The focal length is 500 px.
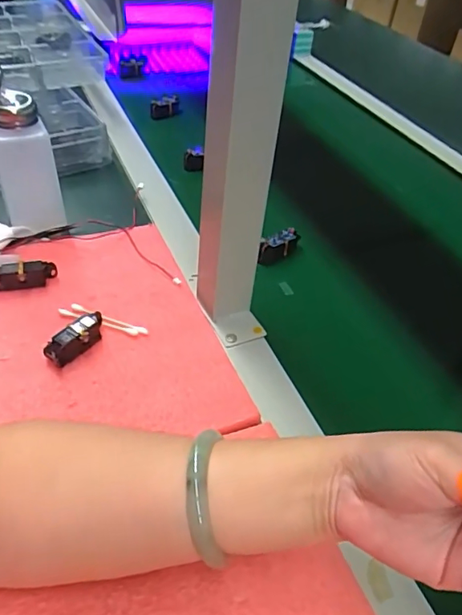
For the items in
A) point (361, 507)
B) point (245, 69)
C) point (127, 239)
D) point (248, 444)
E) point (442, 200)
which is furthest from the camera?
point (442, 200)

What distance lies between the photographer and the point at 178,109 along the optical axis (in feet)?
2.543

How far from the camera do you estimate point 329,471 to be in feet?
0.834

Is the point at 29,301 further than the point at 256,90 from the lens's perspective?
Yes

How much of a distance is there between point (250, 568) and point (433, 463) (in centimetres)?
13.4

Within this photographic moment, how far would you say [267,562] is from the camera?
293 millimetres

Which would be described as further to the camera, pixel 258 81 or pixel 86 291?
pixel 86 291

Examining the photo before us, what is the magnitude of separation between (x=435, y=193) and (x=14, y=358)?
629 millimetres

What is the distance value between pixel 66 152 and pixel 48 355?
330mm

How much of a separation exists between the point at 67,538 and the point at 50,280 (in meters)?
0.266

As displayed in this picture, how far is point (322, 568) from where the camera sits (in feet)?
0.955

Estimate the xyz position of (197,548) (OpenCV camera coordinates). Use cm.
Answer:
(-1.7, 12.4, 25.6)

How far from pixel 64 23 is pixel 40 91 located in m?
0.164

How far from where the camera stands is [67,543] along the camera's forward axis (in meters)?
0.245

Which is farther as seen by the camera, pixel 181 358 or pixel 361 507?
pixel 181 358

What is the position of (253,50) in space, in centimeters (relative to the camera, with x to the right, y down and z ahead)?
(1.3, -15.2, 29.9)

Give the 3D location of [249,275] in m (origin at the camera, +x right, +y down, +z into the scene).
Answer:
(0.016, -0.028, 0.437)

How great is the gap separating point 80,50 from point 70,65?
0.190ft

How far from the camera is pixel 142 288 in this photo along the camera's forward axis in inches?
18.02

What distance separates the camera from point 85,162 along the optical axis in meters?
0.627

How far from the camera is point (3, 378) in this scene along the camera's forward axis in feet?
1.228

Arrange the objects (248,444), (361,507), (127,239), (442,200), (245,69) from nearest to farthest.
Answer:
1. (361,507)
2. (248,444)
3. (245,69)
4. (127,239)
5. (442,200)

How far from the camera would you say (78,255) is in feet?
1.598
